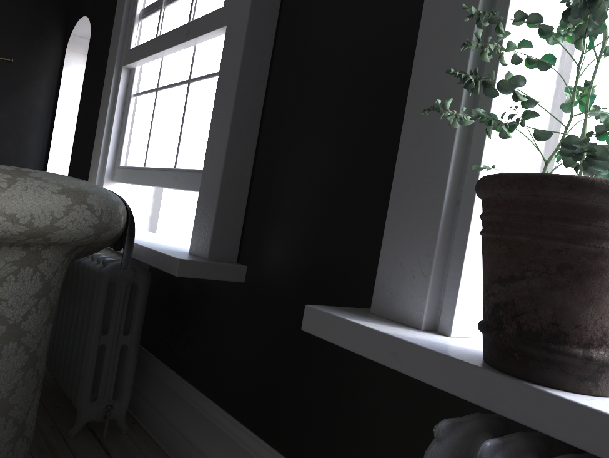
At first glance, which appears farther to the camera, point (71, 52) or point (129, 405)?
point (71, 52)

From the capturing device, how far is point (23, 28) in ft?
16.9

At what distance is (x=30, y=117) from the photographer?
526cm

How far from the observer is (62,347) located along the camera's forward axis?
280 cm

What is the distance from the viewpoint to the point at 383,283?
1417mm

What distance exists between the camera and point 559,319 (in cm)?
90

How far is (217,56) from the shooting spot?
8.57 feet

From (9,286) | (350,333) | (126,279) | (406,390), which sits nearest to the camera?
(350,333)

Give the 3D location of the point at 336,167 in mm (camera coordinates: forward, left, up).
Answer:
(1850, -106, 205)

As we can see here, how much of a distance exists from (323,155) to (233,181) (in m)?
0.47

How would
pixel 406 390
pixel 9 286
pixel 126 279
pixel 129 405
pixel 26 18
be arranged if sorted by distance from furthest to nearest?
pixel 26 18
pixel 129 405
pixel 126 279
pixel 9 286
pixel 406 390

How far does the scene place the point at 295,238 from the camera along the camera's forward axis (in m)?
1.98

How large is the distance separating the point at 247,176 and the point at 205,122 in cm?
52

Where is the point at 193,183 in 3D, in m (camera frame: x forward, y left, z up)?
(2.57, 0.52, 0.21)

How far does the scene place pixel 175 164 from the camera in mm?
2805

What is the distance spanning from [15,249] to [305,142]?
101 cm

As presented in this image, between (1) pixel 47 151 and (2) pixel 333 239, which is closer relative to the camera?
(2) pixel 333 239

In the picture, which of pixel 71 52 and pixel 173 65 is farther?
pixel 71 52

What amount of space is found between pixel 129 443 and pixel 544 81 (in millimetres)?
2225

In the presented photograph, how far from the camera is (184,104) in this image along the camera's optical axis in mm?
2812

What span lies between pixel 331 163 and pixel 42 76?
4.46 meters

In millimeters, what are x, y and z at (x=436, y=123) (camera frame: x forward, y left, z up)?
(1348, -321, 255)

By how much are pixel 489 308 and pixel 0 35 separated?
17.8 ft
